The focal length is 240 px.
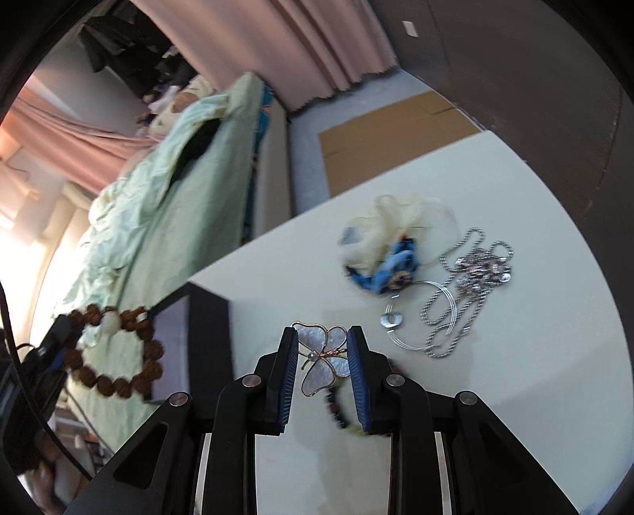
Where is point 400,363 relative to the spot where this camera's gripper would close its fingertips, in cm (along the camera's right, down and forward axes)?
(5.4, 2.6, 2.3)

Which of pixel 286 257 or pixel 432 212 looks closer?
pixel 432 212

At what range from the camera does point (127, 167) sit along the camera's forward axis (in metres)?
1.131

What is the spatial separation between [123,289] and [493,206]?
76.8 centimetres

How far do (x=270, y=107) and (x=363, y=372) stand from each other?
1311mm

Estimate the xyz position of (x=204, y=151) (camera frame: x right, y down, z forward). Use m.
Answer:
(-0.339, -0.353, 0.589)

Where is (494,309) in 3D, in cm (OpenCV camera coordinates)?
(11.6, 2.5, 13.2)

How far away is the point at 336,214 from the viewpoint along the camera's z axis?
234 mm

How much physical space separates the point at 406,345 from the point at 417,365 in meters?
0.016

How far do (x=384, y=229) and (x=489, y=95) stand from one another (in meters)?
0.794

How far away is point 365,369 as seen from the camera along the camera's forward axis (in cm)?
8.2

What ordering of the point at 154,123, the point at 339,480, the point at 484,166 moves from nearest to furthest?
the point at 339,480, the point at 484,166, the point at 154,123

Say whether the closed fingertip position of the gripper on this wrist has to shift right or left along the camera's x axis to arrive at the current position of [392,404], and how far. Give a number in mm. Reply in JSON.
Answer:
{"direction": "right", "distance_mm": 22}

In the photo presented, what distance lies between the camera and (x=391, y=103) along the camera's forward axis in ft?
3.177

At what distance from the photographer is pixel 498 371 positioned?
4.55 inches

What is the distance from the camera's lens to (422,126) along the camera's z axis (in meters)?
0.809

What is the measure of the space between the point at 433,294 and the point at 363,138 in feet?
3.282

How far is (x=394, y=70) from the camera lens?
1.120m

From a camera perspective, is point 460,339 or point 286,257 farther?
point 286,257

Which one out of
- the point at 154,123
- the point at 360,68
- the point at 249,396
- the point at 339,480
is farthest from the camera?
the point at 154,123

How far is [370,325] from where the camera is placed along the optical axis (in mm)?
175

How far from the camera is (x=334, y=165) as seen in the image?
3.136 feet

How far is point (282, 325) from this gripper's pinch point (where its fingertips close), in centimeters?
9.1

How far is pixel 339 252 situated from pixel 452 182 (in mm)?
121

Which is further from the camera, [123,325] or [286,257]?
[286,257]

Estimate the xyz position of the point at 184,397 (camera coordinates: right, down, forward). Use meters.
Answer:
(-0.045, 0.041, 0.064)

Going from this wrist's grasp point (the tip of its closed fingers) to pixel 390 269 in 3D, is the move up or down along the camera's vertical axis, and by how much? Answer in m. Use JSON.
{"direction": "up", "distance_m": 0.038}
